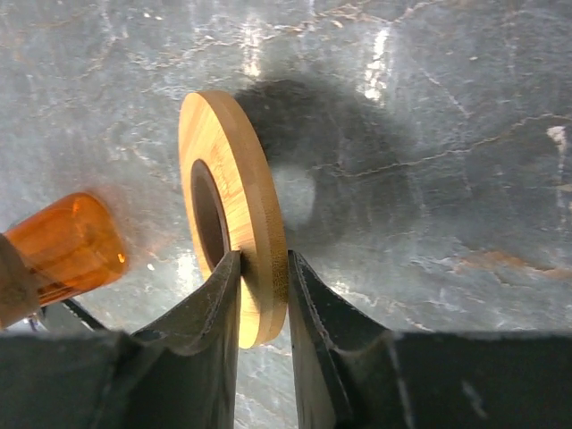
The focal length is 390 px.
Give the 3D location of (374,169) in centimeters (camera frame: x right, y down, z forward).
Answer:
(3.7, -1.9, 16.4)

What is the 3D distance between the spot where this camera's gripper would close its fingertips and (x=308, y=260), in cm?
6.2

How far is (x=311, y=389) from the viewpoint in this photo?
8.5cm

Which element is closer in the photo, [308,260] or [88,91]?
[308,260]

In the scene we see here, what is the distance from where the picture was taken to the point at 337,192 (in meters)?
0.180

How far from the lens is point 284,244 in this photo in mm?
139

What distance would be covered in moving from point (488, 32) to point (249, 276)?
0.113 metres

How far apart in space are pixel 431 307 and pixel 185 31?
0.181m

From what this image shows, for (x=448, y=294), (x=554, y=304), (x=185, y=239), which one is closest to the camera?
(x=554, y=304)

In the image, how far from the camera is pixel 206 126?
0.498 ft

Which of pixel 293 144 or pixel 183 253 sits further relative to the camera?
pixel 183 253

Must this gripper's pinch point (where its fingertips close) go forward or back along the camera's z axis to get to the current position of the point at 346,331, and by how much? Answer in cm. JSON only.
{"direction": "back", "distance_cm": 7.3}

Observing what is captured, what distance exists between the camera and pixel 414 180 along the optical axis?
0.512 feet

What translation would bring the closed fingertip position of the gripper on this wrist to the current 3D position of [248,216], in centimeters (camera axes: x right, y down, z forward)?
(-0.5, -1.7, -1.5)

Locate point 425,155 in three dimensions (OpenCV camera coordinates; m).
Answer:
(0.054, -0.022, 0.150)

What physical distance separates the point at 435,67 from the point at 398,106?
0.74 inches

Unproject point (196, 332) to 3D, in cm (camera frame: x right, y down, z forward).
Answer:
(-1.8, 2.3, 7.5)

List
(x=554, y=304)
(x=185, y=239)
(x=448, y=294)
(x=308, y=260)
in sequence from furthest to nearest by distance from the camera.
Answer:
(x=185, y=239), (x=308, y=260), (x=448, y=294), (x=554, y=304)

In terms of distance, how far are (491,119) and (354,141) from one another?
52 mm

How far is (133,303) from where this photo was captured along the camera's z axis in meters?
0.370

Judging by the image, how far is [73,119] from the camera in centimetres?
30.4

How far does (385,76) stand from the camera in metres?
0.147

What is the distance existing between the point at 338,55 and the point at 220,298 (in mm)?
109

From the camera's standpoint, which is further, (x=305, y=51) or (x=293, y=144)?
(x=293, y=144)

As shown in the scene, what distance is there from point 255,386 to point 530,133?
0.251 metres

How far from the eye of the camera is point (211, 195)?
0.166 meters

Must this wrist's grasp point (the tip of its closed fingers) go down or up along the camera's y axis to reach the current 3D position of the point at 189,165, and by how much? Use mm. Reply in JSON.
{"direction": "up", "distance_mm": 41}
